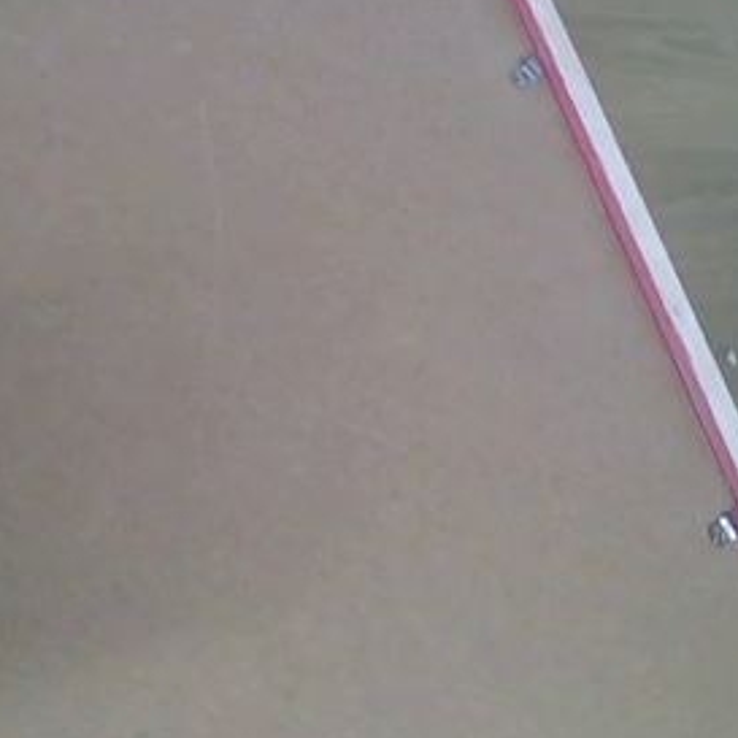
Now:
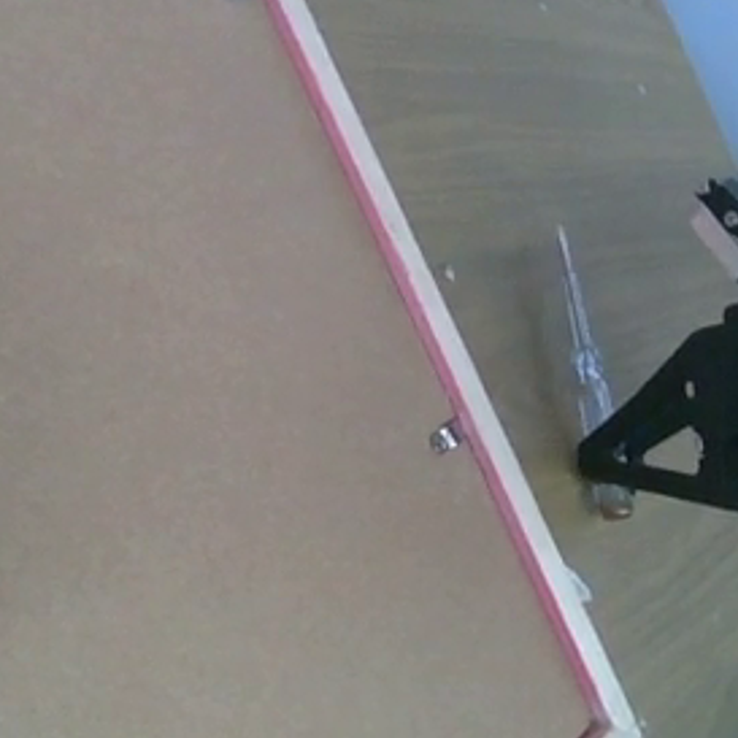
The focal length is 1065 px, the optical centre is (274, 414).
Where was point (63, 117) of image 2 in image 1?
[360, 204]
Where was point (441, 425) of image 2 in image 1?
[721, 515]
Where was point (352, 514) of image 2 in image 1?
[627, 602]
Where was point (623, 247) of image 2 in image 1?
out of view
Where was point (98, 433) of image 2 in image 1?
[384, 507]
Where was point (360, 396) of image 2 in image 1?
[638, 481]
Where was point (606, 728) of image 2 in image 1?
out of view
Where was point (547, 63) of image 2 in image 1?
out of view
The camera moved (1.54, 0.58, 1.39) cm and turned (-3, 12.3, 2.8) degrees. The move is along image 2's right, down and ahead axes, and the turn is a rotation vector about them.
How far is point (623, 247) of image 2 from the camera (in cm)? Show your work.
In image 1: out of view, so can't triangulate
Depth ≈ 52.9 cm
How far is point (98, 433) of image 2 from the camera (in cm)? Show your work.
In image 1: (384, 507)
Lens distortion: small
Corrected for the turn = (384, 507) rotated by (3, -12.3, -2.8) degrees = (158, 451)
Shift in x = 158 - 98 = 60 px
Pixels from centre = 158 - 274 = -116 px
Depth = (focal length · move right - pixels from centre · move ahead) / shift = (1065 · 1.54 - (-116) · 1.39) / 60 = (1640.1 - (-161.24)) / 60 = 1801.34 / 60 = 30.0 cm
